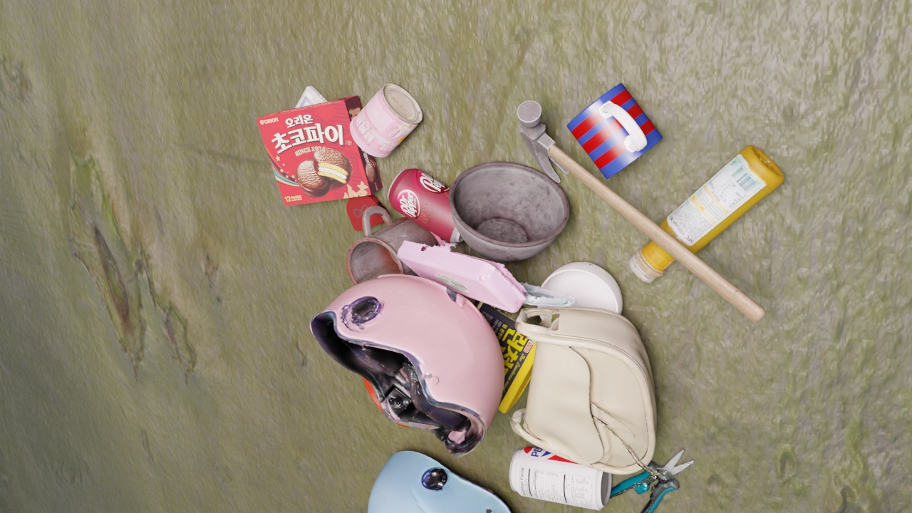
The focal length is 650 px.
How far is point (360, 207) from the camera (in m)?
0.95
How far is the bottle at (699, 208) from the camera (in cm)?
72.9
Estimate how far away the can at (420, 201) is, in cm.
87.5
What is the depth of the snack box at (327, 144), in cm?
93.6
